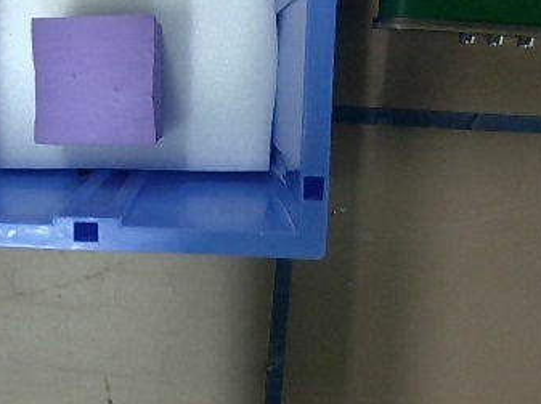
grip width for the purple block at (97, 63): 5.9 centimetres.
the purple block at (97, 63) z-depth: 35.1 centimetres.
